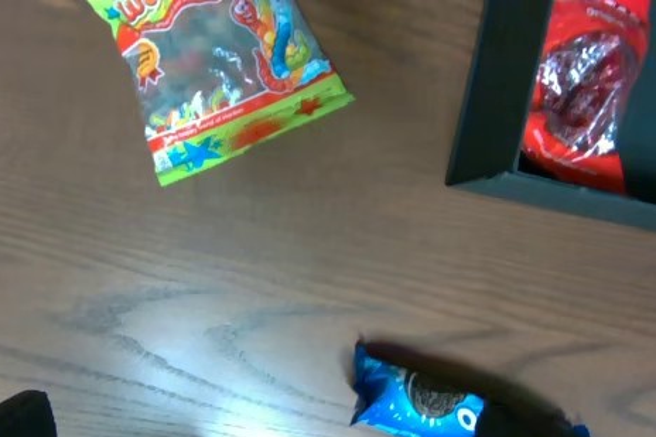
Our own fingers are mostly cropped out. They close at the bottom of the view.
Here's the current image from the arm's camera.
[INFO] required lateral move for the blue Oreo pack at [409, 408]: right
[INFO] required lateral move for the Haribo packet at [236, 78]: left
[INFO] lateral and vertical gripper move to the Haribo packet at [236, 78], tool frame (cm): left by 2; up by 4
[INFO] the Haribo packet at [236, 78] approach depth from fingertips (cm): 24
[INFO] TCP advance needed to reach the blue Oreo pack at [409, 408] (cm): 15
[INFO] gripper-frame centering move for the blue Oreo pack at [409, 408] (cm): right by 10; down by 15
